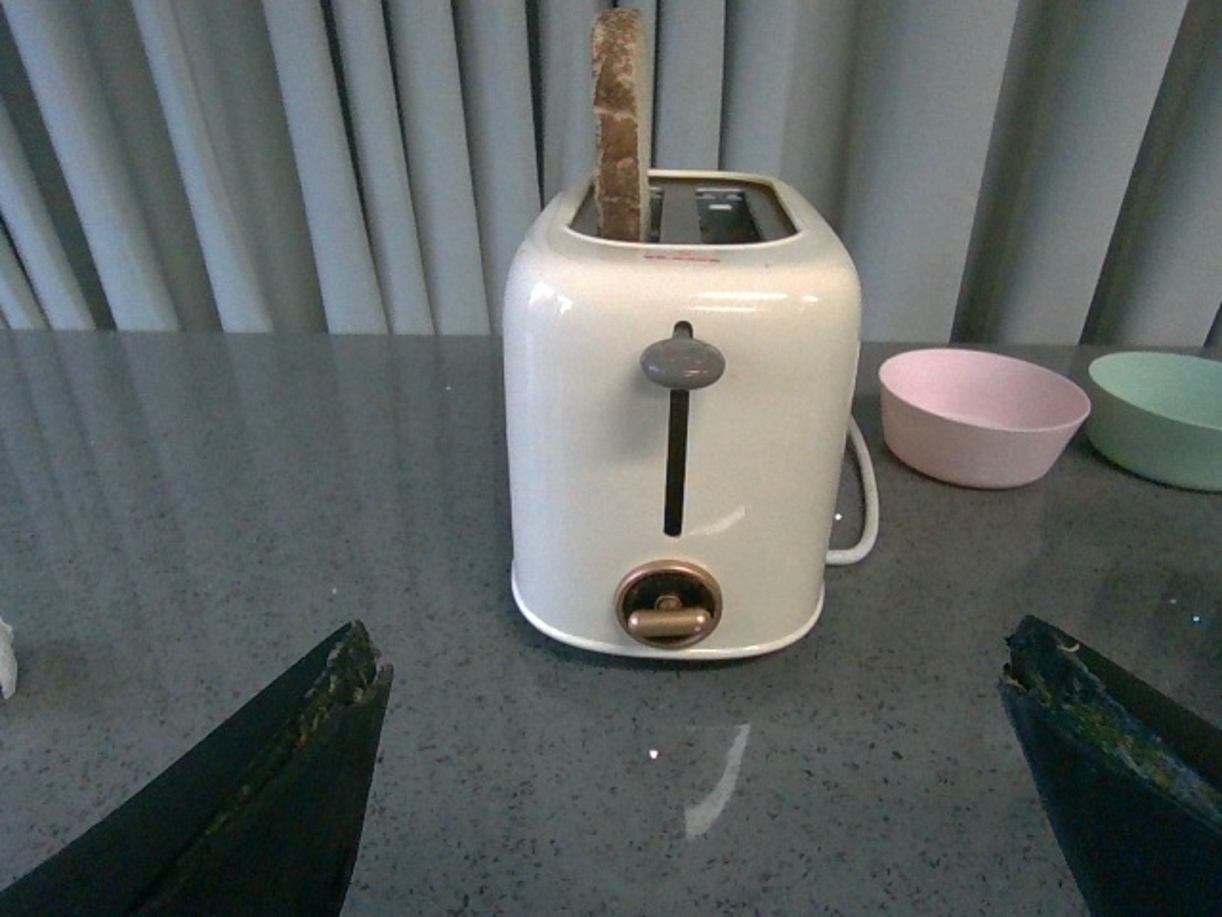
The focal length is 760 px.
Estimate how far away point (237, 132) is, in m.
0.593
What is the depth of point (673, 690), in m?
0.299
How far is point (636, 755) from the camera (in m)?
0.271
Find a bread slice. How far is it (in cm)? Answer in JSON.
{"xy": [621, 46], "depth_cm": 27.8}
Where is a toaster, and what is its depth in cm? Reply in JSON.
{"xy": [680, 363], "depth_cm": 21.2}
